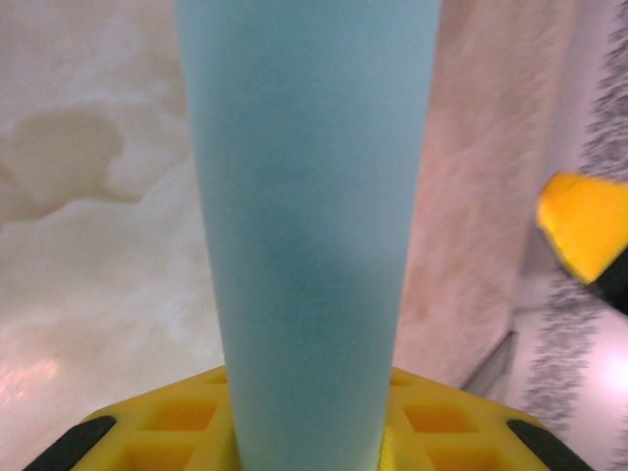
[request] Can you tell how much farther the camera is from the surface at column 593, row 167 than from the surface at column 114, row 193? Give it in inches. Reply in plain English.
[reply] Estimated 17.0 inches.
[request] What's the front-to-back distance from the surface at column 144, row 242 to the surface at column 575, row 305, relative to the camera? Give it in inches. Reply in plain English.
[reply] Around 18.4 inches deeper.
[request] If I'm looking through this camera, how far away is the surface at column 132, row 339? Give it in inches. Reply in plain English.
[reply] It's about 5.0 inches away.
[request] Which is nearest the camera out of the surface at column 549, row 356 and the surface at column 101, row 397? Reply in plain English.
[reply] The closer one is the surface at column 101, row 397.
[request] how far the surface at column 101, row 397 from the surface at column 549, row 356
Give it in inches. Reply in plain English.
[reply] The distance is about 27.7 inches.
